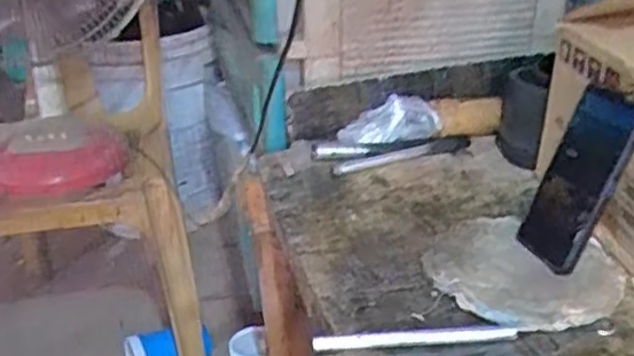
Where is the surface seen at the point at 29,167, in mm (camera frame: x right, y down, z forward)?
(-453, -16, 1133)

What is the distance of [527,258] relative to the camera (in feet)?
2.144

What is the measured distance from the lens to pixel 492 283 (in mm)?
625

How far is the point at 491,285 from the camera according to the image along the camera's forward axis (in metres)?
0.622

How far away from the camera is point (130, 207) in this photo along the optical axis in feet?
3.610

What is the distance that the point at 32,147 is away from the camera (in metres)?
1.159

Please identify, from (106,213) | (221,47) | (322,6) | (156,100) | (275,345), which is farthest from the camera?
(221,47)

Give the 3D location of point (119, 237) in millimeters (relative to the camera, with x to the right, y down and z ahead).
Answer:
(-462, 140, 1679)

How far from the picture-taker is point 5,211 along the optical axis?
107.4 centimetres

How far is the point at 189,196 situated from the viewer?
5.707ft

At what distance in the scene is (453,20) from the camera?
37.30 inches

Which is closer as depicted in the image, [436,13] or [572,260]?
[572,260]

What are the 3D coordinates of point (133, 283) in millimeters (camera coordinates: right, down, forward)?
(-389, 224, 1516)

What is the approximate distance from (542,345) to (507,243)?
5.16 inches

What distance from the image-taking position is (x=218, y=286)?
1649 mm

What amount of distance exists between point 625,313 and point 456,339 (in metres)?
0.151

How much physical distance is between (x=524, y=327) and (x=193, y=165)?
3.892ft

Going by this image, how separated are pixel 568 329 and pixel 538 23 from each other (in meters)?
0.533

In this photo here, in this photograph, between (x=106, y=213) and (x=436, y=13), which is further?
(x=106, y=213)

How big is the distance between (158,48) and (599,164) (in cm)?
115.2

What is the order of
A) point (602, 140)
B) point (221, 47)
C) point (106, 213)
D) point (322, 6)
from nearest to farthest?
1. point (602, 140)
2. point (322, 6)
3. point (106, 213)
4. point (221, 47)

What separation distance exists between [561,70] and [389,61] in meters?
0.263

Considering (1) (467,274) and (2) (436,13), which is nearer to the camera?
(1) (467,274)
